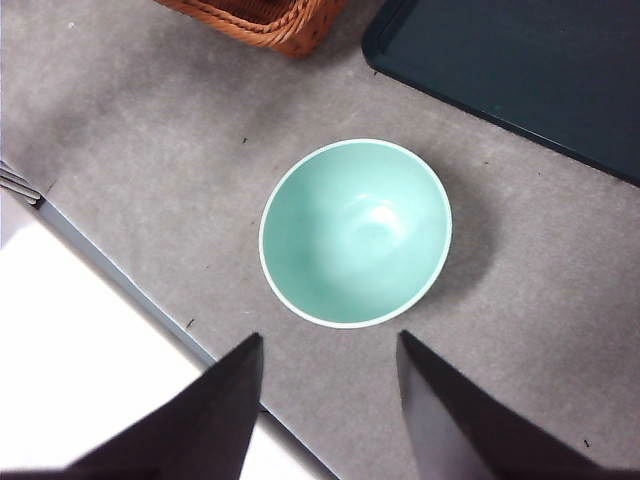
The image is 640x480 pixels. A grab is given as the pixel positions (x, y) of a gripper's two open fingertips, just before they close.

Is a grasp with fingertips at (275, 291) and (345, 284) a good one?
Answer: No

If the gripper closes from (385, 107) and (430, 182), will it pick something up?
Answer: No

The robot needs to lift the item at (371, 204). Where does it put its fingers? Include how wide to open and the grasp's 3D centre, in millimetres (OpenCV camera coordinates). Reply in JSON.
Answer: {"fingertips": [[281, 312], [337, 263]], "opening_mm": 52, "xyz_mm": [-13, 34, 312]}

